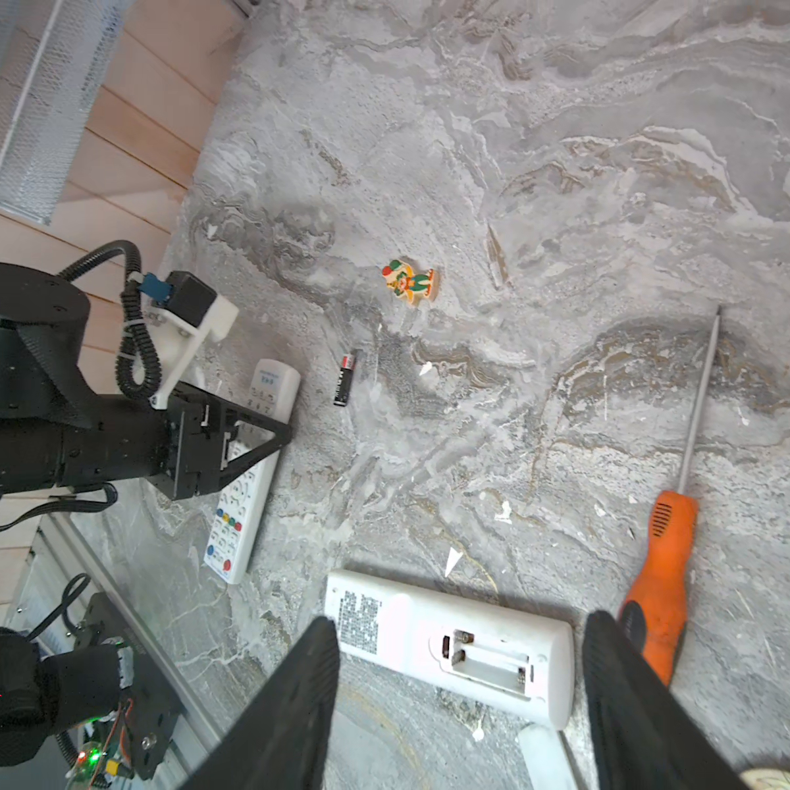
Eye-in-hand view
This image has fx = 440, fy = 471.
Moving the screwdriver near (652, 610) away from the photo's centre by pushing: which side is the pusher on, right or left?
left
Which has fewer pixel columns between it and the image's right edge: the screwdriver near (652, 610) or the remote near (275, 380)?
the screwdriver
A caption banner slides in from one edge of the photo. From which edge, top or bottom, must it come to cover the remote near (275, 380) before the screwdriver near (652, 610)?
top
Annotating this image, I draw a line starting at the remote near (275, 380) and ending at the gripper. Does it head right or left?
right
